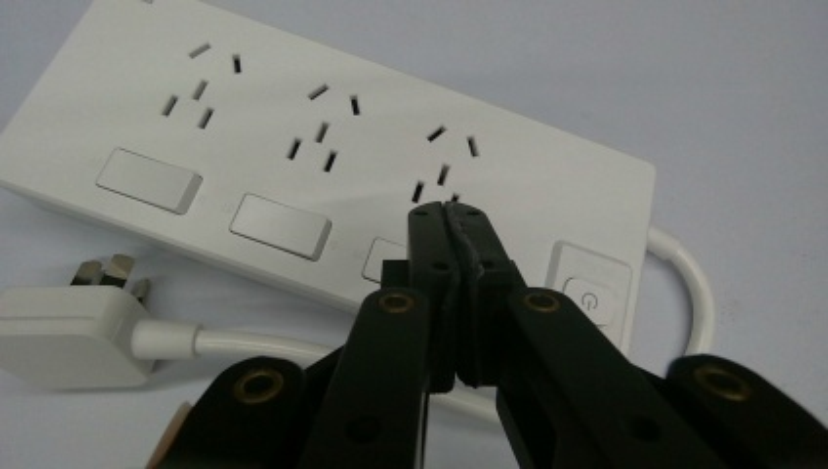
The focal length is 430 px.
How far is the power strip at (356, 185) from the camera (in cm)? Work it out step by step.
Physical span ≈ 21.0 cm
Edges: (43, 76), (636, 283)
Span in the image = sqrt((636 - 43)^2 + (283 - 76)^2) = 628 px
Depth = focal length * physical span / span in the image = 430 * 21.0 / 628 = 14.4 cm
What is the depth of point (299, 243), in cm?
13.3
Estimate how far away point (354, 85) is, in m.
0.152
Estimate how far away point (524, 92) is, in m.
0.188
